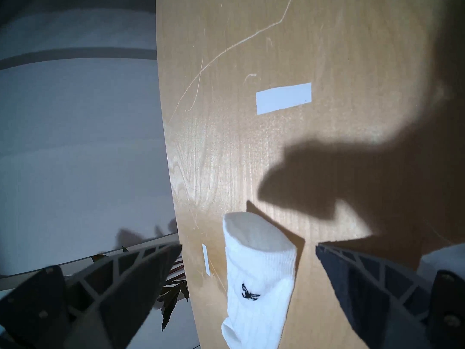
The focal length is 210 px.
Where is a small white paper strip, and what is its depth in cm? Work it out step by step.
Position in the image: (283, 98)
Edge pixels: (281, 86), (286, 108)
Apparent size = sqrt((286 - 281)^2 + (108 - 86)^2) = 23 px
Actual size ≈ 1.3 cm
Distance = focal length * actual size / apparent size = 210 * 1.3 / 23 = 11.9 cm
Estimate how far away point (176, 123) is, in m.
0.26
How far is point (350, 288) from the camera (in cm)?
7.9
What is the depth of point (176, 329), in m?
1.78
